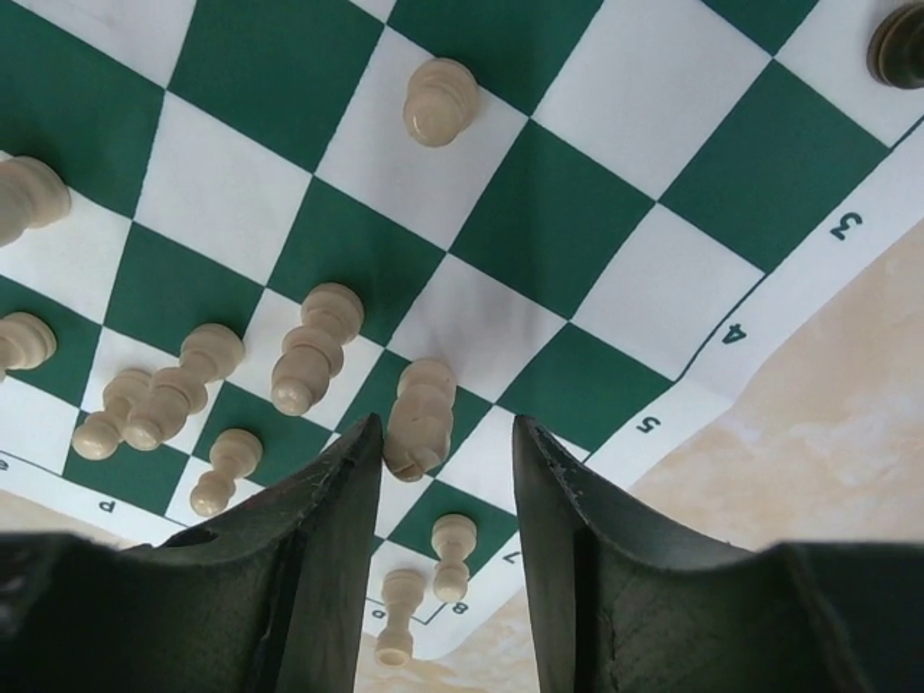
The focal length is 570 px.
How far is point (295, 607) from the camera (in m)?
0.066
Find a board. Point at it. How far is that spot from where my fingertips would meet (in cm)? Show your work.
Where the fingertips would meet: at (447, 428), depth ≈ 14.9 cm
Board: at (674, 172), depth ≈ 13.3 cm
Ahead = object depth − fingertip depth = 13.3 − 14.9 = -1.6 cm
Right of the fingertips ≈ 5.4 cm
Down from the fingertips ≈ -6.3 cm
Straight-line distance = √(ahead² + right² + down²) = √((-1.6)² + 5.4² + (-6.3)²) = 8.5 cm
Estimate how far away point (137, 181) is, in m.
0.141
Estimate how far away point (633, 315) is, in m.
0.153
